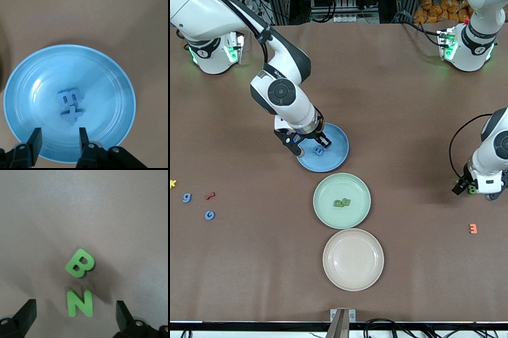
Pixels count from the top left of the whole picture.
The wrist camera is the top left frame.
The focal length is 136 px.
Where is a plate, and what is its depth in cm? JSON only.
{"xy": [106, 88], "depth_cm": 20.7}
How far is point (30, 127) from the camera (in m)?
0.23
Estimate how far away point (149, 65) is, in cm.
20.2
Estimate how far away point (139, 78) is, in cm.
20.9
